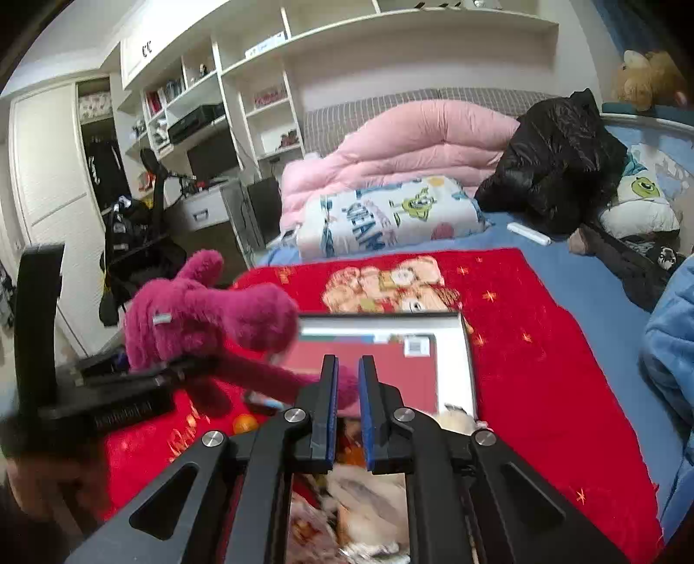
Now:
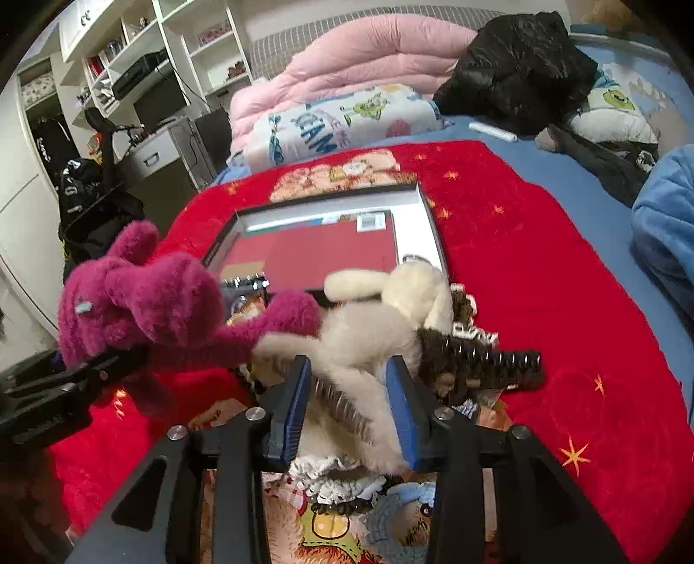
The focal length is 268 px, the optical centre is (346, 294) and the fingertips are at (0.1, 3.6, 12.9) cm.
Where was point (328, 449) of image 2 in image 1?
[375, 537]
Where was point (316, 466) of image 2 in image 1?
[366, 549]
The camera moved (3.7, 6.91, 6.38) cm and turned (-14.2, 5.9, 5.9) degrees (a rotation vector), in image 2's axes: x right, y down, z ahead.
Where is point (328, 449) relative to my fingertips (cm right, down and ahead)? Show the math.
Same point in image 1: (375, 537)
Lens distortion: too large to triangulate
Depth by eye: about 12.9 cm
Right of the camera: about -1.0 cm
Down from the camera: about 8.5 cm
Offset = (right, down, depth) - fingertips = (-1.0, 8.5, 12.9) - (0.1, 3.6, 12.9) = (-1.1, 4.9, 0.0) cm
Would closing now pinch that exact spot? no
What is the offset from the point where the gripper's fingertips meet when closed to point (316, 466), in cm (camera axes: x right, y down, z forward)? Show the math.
Same point in image 1: (366, 549)
Lens distortion: too large to triangulate
Depth by eye: about 12.9 cm
Right of the camera: about -1.7 cm
Down from the camera: about 9.8 cm
Offset = (right, down, depth) - fingertips = (-1.7, 9.8, 12.9) - (0.1, 3.6, 12.9) = (-1.8, 6.2, 0.0) cm
Would closing now pinch that exact spot? no
